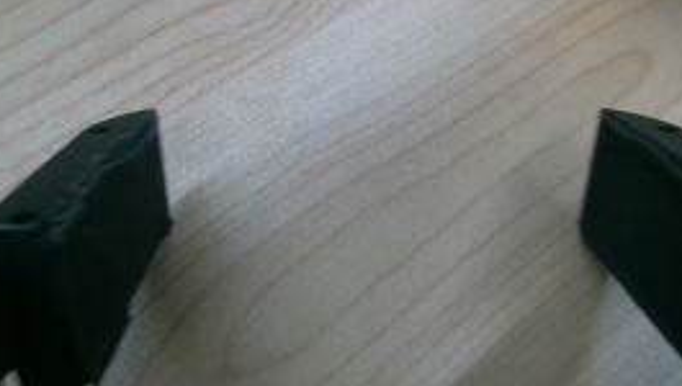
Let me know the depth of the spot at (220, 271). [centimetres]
10.0 cm from the camera.
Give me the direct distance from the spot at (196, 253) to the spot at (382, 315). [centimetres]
About 3.5 cm, straight-line.
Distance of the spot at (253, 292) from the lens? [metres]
Around 0.099 m.
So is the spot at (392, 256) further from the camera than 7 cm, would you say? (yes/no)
yes
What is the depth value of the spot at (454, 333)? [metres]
I'd say 0.097 m.
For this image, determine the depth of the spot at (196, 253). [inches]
Maybe 4.0 in.
